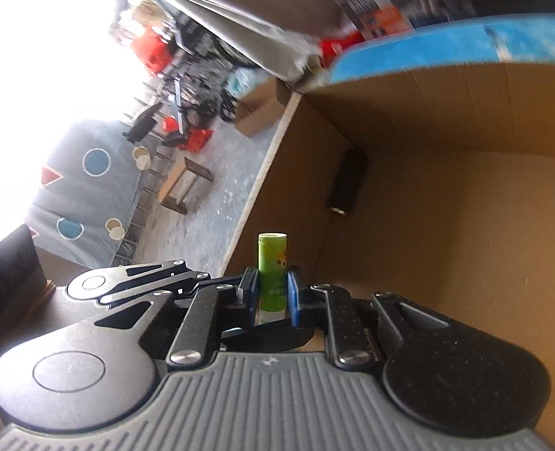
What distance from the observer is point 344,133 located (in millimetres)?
330

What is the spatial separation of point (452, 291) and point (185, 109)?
1.631 metres

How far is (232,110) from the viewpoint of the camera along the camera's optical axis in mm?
1587

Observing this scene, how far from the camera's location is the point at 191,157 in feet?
6.500

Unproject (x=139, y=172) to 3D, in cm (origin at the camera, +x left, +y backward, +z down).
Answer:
(113.7, -213.0, -42.5)

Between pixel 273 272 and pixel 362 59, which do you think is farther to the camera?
pixel 362 59

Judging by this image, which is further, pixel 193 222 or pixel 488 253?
pixel 193 222

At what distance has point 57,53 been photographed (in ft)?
4.557

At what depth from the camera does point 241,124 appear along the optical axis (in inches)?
56.93

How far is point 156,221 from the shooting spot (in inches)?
82.50

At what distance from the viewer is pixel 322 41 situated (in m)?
1.079

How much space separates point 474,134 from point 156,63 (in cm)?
192.7

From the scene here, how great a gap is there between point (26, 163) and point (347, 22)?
230.5 cm

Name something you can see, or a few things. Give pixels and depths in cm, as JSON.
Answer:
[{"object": "green tube", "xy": [272, 275], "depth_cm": 12.6}]

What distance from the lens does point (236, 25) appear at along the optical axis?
108.1 centimetres

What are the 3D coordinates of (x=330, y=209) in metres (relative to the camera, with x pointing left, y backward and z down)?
(-0.066, -0.349, -0.020)

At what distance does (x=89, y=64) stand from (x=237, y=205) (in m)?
1.717

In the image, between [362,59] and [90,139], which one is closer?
[362,59]
